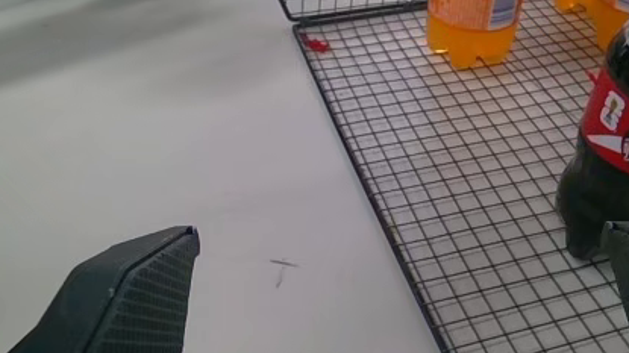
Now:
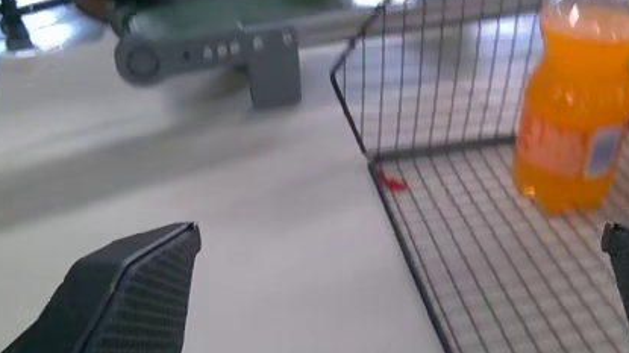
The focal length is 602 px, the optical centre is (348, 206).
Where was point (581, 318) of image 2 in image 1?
[481, 152]
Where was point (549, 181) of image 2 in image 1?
[457, 35]
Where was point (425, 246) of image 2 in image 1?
[345, 98]
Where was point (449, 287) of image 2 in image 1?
[367, 131]
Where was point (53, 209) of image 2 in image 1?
out of view
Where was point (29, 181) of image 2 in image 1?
out of view
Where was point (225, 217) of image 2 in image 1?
[157, 79]
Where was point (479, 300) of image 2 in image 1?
[393, 141]
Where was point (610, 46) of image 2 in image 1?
out of view
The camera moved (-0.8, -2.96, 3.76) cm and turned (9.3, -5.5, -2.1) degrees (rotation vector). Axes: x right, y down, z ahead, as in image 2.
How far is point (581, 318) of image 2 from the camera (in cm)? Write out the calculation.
In image 1: (481, 152)
Lens distortion: small
With the camera's turn undone = (481, 152) rotated by (-9.3, 5.5, 2.1) degrees = (543, 256)
Disparity in y = 256 - 318 = -62 px
Pixels from centre = 256 - 206 = 50 px
Depth = (focal length × move down - pixels from centre × move ahead) / disparity = (602 × (-2.96) - 50 × 3.76) / (-62) = (-1781.92 - 188) / (-62) = -1969.92 / (-62) = 31.8 cm
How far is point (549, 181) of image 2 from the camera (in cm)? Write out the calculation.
In image 1: (457, 35)
Lens distortion: small
With the camera's turn undone = (457, 35) rotated by (-9.3, 5.5, 2.1) degrees = (518, 139)
Disparity in y = 139 - 181 = -42 px
Pixels from centre = 139 - 206 = -67 px
Depth = (focal length × move down - pixels from centre × move ahead) / disparity = (602 × (-2.96) - (-67) × 3.76) / (-42) = (-1781.92 - (-251.92)) / (-42) = -1530 / (-42) = 36.4 cm
